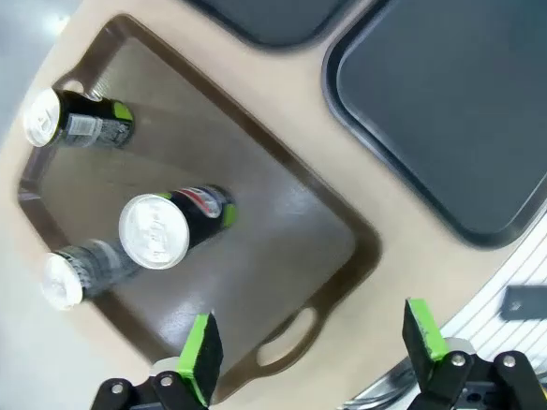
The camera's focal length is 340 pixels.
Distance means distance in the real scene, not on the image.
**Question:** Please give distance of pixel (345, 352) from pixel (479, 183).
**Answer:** About 22.9 cm apart.

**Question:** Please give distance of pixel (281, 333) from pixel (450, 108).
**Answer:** About 29.0 cm apart.

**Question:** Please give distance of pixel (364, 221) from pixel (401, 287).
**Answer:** About 8.5 cm apart.

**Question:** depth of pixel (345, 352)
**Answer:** Looks like 34.4 cm.

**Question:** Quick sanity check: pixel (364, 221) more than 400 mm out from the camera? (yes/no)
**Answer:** No

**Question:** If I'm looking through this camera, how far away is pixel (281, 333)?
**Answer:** Approximately 34.6 cm.

